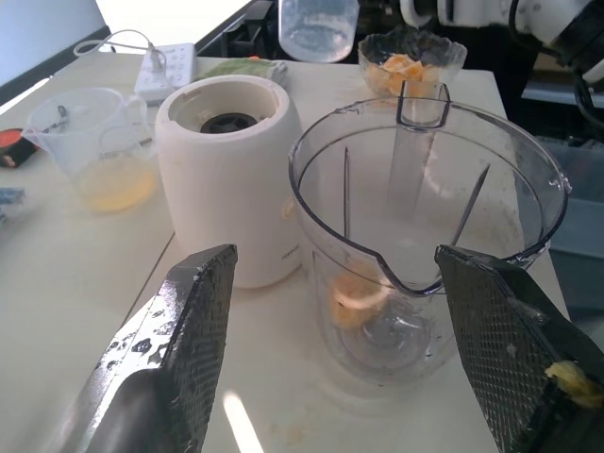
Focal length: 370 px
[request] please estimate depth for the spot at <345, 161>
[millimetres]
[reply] Depth: 243 mm.
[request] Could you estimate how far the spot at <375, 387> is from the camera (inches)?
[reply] It's roughly 11.2 in from the lens.
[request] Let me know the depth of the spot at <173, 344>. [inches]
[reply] Estimated at 2.3 in.
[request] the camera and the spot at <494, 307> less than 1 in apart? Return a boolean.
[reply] False
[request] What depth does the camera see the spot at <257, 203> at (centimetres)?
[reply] The camera is 28.4 cm from the spot at <257, 203>.
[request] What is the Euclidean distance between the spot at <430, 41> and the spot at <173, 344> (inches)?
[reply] I get 26.1 in.
